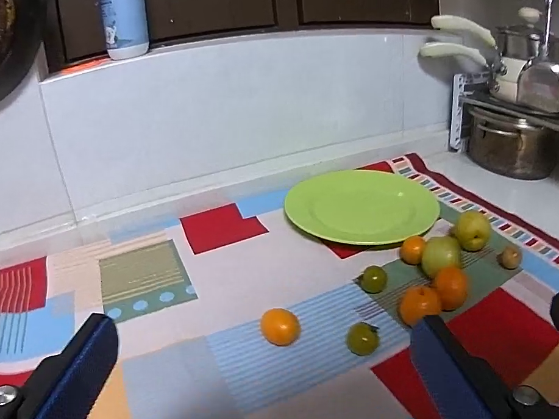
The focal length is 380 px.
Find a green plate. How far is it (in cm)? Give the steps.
Pixel: (347, 207)
Edge pixels: (284, 204), (439, 210)
Apparent size = sqrt((439 - 284)^2 + (210 - 204)^2) = 155 px
Real size ≈ 22.1 cm
Depth = focal length * real size / apparent size = 380 * 22.1 / 155 = 54.2 cm
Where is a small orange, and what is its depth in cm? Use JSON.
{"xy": [419, 303], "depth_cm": 31.3}
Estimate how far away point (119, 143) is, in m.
0.482
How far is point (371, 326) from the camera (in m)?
0.305
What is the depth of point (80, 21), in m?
0.444
